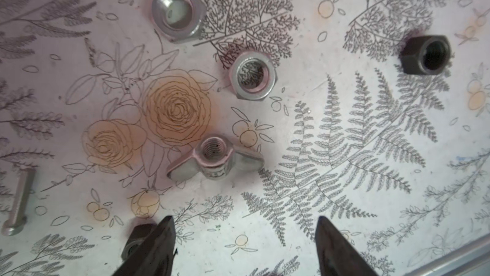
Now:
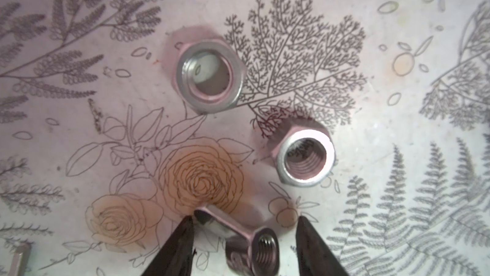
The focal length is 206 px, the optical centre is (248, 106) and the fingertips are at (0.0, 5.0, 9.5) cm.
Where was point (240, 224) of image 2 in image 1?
[206, 137]
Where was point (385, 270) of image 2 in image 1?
[333, 185]
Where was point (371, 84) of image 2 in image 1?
[303, 24]
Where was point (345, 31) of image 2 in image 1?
out of view
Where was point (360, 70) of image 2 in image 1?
[294, 14]
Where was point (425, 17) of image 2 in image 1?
out of view
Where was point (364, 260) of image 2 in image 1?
[315, 177]
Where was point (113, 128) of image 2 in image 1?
[104, 62]
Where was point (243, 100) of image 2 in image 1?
[207, 38]
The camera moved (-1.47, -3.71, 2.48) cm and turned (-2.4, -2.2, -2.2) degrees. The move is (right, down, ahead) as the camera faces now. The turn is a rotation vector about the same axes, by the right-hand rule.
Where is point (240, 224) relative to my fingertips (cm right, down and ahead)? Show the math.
Same point in image 1: (206, 137)
Lens distortion: small
Corrected for the turn = (206, 137) rotated by (2.4, 2.2, 2.2) degrees = (213, 127)
Disparity in y = 127 - 224 = -97 px
Pixels from centre = 127 - 106 = 21 px
Depth = (focal length * move down - pixels from centre * move ahead) / disparity = (206 * (-3.71) - 21 * 2.48) / (-97) = (-764.26 - 52.08) / (-97) = -816.34 / (-97) = 8.4 cm
Right of the camera ≈ -0.3 cm
Down from the camera ≈ 4.5 cm
From the fingertips = (right, down, depth) - fingertips = (-0.3, 4.5, 8.4) - (0.0, 5.0, 9.5) = (-0.3, -0.5, -1.1) cm
Between the fingers? maybe
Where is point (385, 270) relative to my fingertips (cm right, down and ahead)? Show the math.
Same point in image 1: (333, 185)
Lens distortion: small
Corrected for the turn = (333, 185) rotated by (2.4, 2.2, 2.2) degrees = (338, 180)
Disparity in y = 180 - 270 = -90 px
Pixels from centre = 180 - 106 = 74 px
Depth = (focal length * move down - pixels from centre * move ahead) / disparity = (206 * (-3.71) - 74 * 2.48) / (-90) = (-764.26 - 183.52) / (-90) = -947.78 / (-90) = 10.5 cm
Right of the camera ≈ 7.0 cm
Down from the camera ≈ 7.8 cm
From the fingertips = (right, down, depth) - fingertips = (7.0, 7.8, 10.5) - (0.0, 5.0, 9.5) = (7.0, 2.8, 1.0) cm
Between the fingers? no
